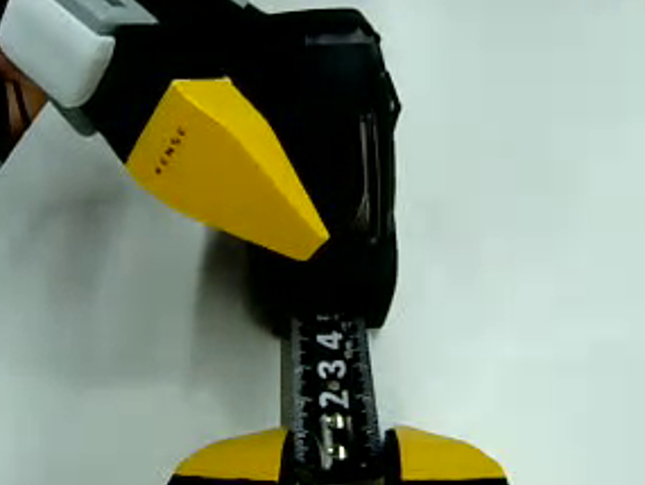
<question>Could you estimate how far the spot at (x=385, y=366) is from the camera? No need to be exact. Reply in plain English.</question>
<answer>The distance from the camera to the spot at (x=385, y=366) is 6 inches.</answer>
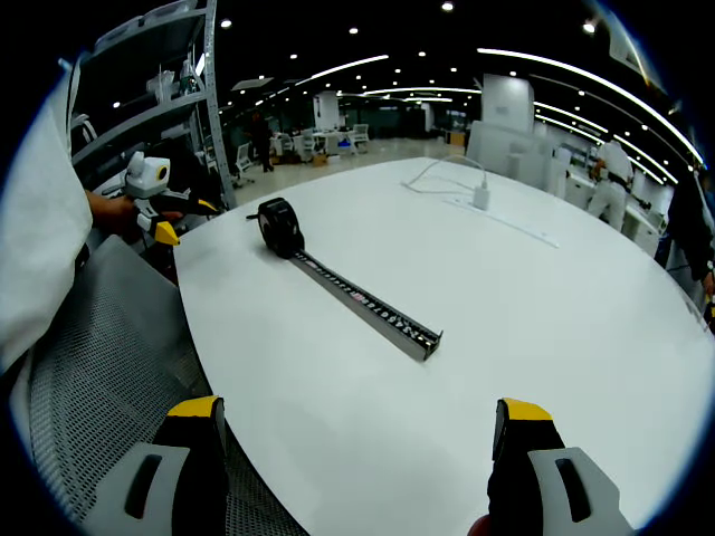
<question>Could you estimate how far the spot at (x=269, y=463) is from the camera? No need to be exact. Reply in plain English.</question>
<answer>The distance from the camera to the spot at (x=269, y=463) is 5 inches.</answer>
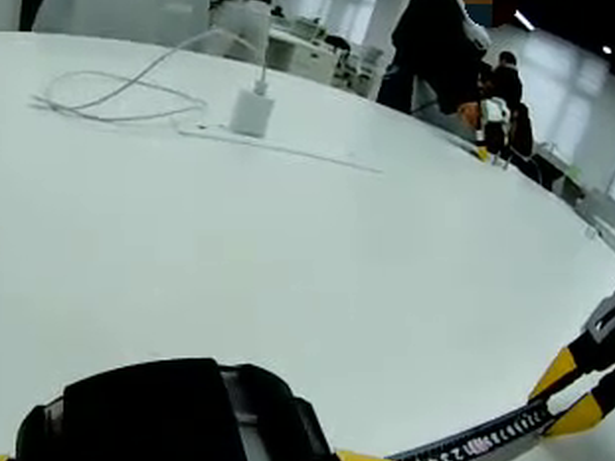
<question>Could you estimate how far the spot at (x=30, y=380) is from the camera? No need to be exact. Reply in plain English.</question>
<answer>The distance from the camera to the spot at (x=30, y=380) is 5 inches.</answer>
